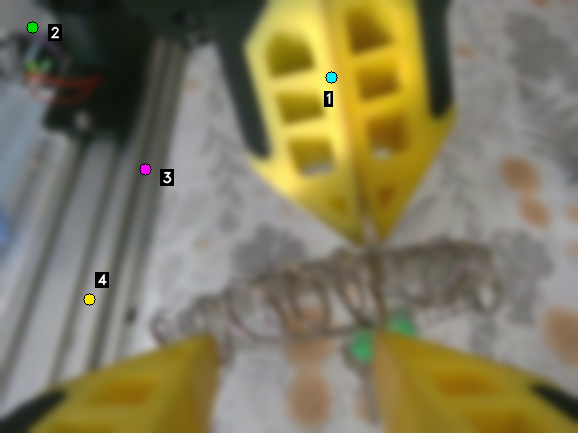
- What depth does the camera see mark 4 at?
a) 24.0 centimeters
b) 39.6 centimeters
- a) 24.0 centimeters
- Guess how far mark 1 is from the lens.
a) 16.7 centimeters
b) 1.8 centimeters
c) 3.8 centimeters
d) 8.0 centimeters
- d) 8.0 centimeters
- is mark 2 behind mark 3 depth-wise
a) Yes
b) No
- a) Yes
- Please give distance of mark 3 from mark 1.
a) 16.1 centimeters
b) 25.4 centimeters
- b) 25.4 centimeters
